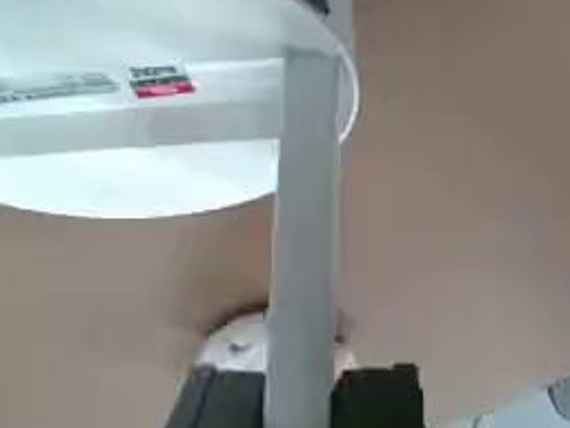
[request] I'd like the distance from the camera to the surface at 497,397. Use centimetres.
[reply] 59.2cm
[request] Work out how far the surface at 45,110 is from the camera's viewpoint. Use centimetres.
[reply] 19.2cm
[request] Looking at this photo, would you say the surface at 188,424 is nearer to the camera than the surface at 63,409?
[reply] yes
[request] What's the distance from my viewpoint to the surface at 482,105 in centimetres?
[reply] 30.9cm
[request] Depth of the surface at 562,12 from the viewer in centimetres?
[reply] 27.1cm
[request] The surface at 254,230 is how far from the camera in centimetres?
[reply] 36.6cm
